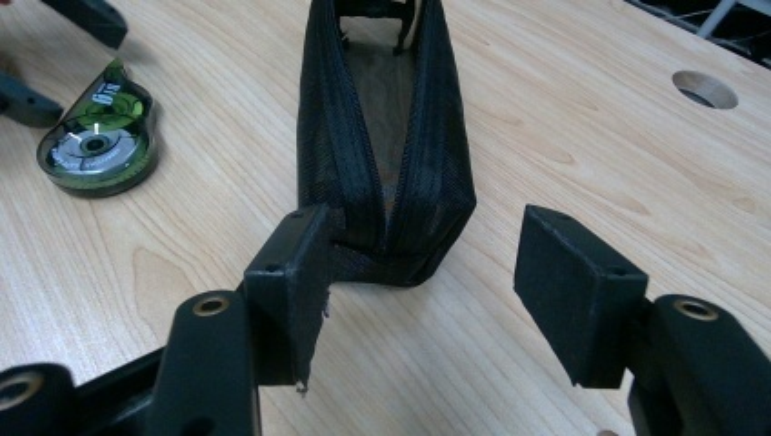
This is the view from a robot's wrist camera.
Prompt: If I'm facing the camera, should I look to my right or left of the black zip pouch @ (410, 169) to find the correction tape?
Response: right

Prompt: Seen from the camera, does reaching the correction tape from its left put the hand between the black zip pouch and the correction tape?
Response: no

